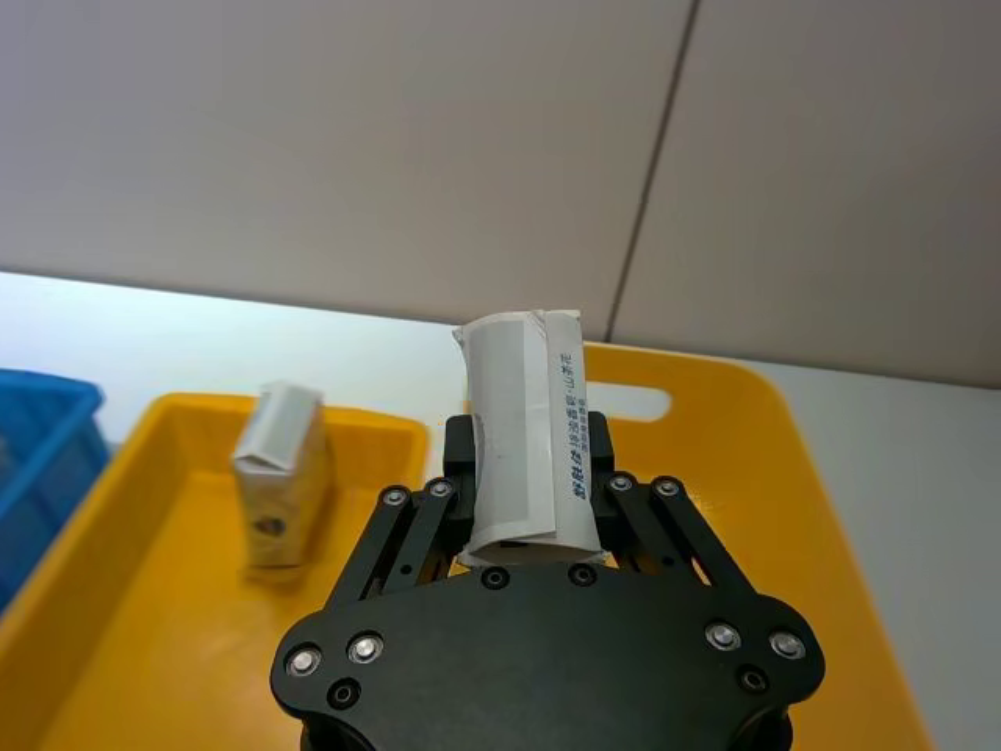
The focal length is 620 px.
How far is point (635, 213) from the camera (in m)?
0.515
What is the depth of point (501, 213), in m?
0.527
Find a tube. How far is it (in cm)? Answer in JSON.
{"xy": [526, 432], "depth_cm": 15.4}
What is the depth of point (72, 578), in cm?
31.7
